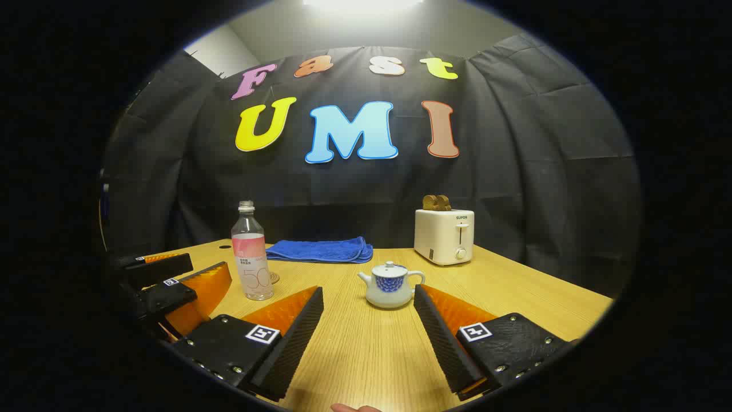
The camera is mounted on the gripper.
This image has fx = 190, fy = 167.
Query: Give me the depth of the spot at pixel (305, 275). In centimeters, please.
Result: Looks like 41.2 centimeters.
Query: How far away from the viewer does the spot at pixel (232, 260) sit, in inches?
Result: Close to 17.6 inches.
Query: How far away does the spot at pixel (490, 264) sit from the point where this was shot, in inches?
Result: 16.2 inches or so.
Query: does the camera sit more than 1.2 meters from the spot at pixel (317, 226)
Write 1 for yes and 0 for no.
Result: 0
